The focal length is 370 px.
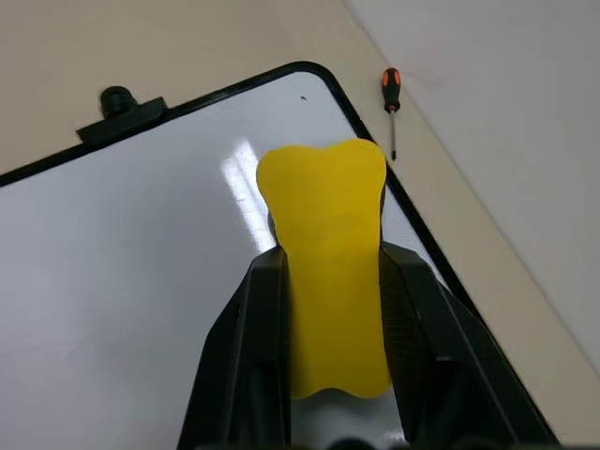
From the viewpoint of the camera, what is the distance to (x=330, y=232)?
9.4 centimetres

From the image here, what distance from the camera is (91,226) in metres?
0.121

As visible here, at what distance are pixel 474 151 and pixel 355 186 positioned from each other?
2.71 inches

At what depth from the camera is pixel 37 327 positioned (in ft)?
0.365

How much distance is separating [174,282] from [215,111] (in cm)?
6.3

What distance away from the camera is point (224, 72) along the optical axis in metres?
0.141

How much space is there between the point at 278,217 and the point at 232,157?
0.135ft

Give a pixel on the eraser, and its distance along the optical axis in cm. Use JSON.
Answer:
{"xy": [328, 253], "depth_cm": 9.3}

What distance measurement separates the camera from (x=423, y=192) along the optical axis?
0.430 ft

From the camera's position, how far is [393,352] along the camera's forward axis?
81mm

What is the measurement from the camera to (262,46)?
146 mm

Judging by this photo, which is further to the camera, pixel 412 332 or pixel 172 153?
pixel 172 153

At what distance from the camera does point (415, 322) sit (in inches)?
2.64

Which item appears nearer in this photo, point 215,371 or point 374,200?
point 215,371

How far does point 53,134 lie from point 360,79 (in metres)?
0.115

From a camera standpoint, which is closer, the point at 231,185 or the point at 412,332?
the point at 412,332

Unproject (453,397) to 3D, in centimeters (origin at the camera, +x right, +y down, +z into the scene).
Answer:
(2.7, 2.9, 6.2)

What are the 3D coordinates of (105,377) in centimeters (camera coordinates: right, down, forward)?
(-5.5, 4.5, 10.7)
